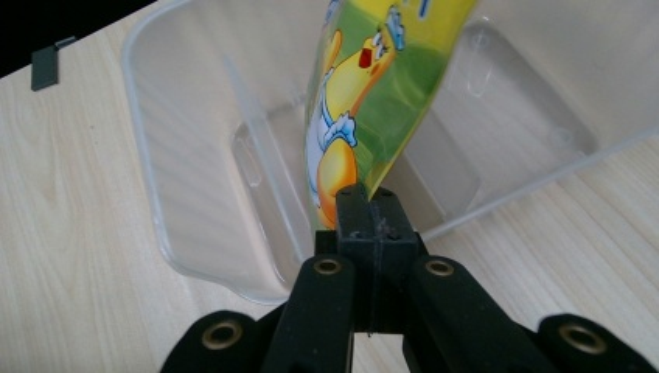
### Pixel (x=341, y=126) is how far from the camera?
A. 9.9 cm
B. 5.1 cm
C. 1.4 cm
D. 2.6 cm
A.

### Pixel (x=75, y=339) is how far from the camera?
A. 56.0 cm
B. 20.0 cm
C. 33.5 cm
B.

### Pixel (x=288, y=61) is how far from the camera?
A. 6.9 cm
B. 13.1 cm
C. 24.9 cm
C.

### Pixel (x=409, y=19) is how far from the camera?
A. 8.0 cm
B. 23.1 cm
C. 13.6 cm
A.

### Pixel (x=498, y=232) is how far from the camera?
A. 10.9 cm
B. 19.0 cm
B.

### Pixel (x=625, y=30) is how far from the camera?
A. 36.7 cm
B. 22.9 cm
B.

